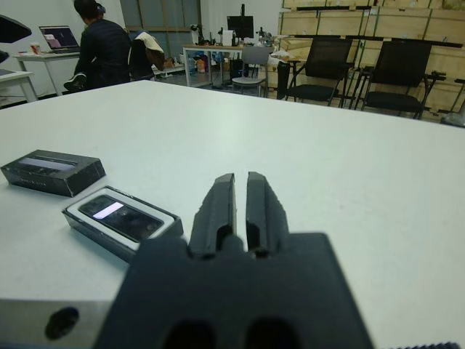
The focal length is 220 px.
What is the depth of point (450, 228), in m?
0.216
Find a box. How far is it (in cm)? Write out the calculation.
Location: (168, 222)
Endpoints: (109, 251), (134, 197)
Span in pixels = √((134 − 109)² + (251 − 197)²) = 60 px
True span ≈ 5.5 cm
Depth = focal length × true span ÷ span in pixels = 220 × 5.5 ÷ 60 = 20.2 cm
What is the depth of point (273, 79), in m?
2.642
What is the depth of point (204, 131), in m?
0.423
